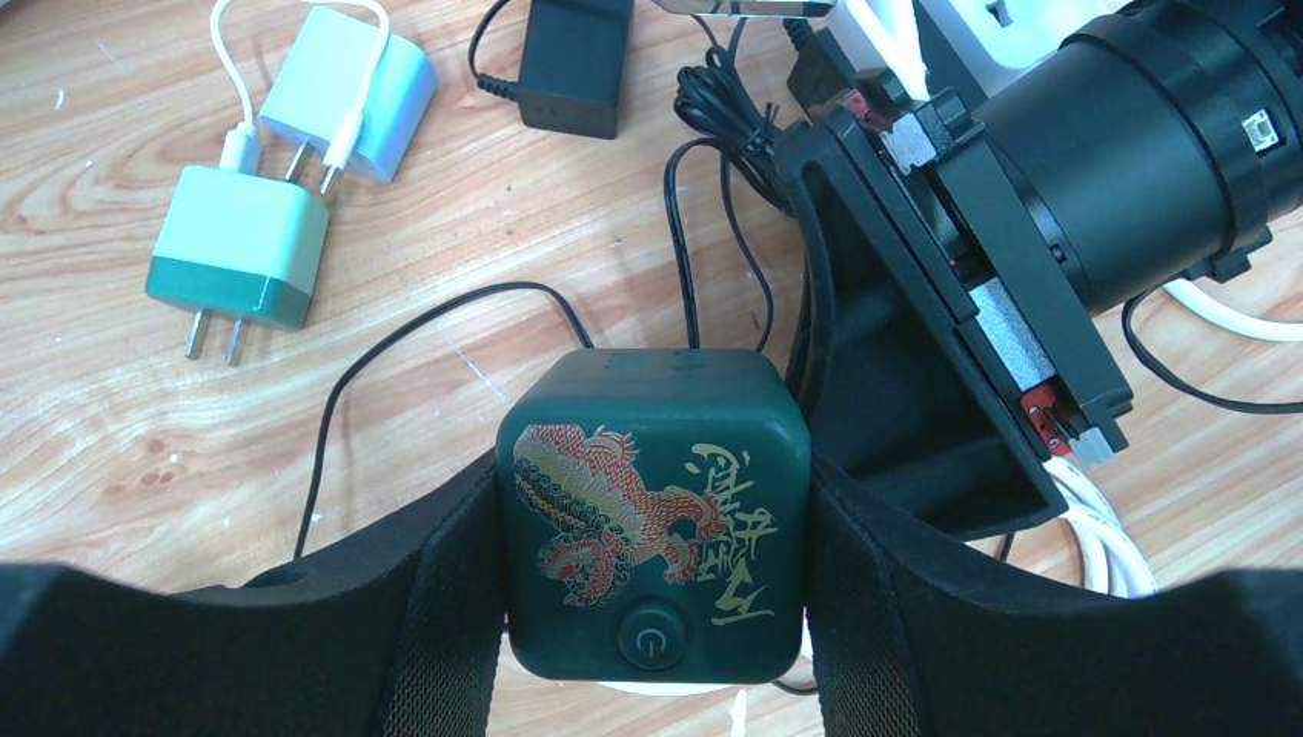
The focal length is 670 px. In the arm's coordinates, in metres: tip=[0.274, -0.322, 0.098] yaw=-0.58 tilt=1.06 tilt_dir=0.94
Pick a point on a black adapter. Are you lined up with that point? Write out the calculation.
Black adapter: at (563, 92)
Spot straight below the gripper: (660, 457)
Error right in the image ≈ -0.031 m
Error up in the image ≈ 0.124 m
Image right, in the arm's axes = (cos(yaw), sin(yaw)) = (cos(-0.58), sin(-0.58)) = (0.836, -0.548)
Image up, in the arm's axes = (-sin(yaw), cos(yaw)) = (0.548, 0.836)
Move = error right * image right + error up * image up = -0.031 * (0.836, -0.548) + 0.124 * (0.548, 0.836) = (0.042, 0.121) m
Target = tip + move = (0.274, -0.322) + (0.042, 0.121) = (0.316, -0.201) m
Distance to move = sqrt(0.042^2 + 0.121^2) = 0.128 m
Lined up (within 0.02 m)? 0.128 >= 0.02, so no
